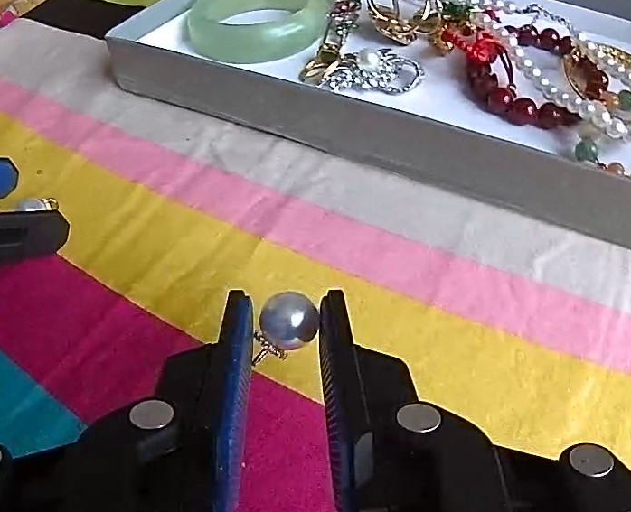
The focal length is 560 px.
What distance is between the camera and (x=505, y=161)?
7.21 inches

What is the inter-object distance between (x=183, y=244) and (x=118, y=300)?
0.032m

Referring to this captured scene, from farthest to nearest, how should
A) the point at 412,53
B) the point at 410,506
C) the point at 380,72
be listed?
1. the point at 412,53
2. the point at 380,72
3. the point at 410,506

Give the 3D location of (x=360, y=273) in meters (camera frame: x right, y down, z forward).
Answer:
(0.015, 0.006, 0.188)

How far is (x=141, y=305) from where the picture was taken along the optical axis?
0.602ft

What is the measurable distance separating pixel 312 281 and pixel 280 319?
68 millimetres

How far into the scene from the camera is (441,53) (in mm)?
270

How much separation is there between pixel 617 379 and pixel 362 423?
0.114 meters

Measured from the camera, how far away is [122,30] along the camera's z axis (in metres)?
0.254

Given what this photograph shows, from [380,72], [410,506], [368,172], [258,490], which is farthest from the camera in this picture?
[380,72]

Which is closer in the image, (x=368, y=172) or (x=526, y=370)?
(x=526, y=370)

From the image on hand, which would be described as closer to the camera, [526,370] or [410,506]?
[410,506]

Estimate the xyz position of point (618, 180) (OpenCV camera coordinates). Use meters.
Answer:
(0.101, -0.022, 0.164)

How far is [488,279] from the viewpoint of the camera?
0.182m

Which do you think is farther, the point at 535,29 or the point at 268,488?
the point at 535,29

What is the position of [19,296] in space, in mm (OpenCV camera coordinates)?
(-110, 18, 188)

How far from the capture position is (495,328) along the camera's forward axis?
0.556 feet

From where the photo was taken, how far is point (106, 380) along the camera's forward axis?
16.5 cm

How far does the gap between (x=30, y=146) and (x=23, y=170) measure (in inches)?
0.75

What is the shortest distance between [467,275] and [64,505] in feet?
0.495

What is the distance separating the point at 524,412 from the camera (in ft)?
0.493

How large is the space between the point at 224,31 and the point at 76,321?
16.5cm

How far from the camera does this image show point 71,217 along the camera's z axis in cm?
21.3
